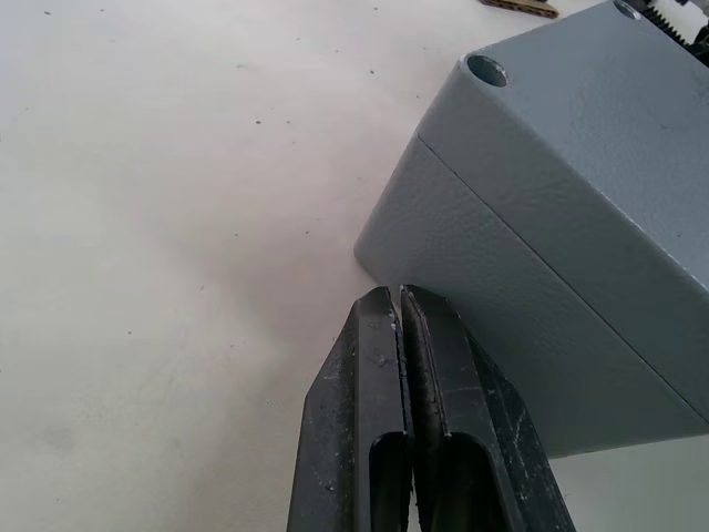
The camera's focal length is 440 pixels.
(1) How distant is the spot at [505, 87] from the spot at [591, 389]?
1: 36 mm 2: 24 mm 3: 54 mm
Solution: 3
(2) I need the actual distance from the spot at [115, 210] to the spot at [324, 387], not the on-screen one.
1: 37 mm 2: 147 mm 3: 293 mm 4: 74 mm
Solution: 4
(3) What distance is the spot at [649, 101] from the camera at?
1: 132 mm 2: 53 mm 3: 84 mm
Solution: 3
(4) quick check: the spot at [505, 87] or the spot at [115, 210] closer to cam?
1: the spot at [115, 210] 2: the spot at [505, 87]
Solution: 2
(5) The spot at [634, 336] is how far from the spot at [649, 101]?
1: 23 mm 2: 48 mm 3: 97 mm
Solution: 2
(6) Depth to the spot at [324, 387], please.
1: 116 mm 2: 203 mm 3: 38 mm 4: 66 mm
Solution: 4
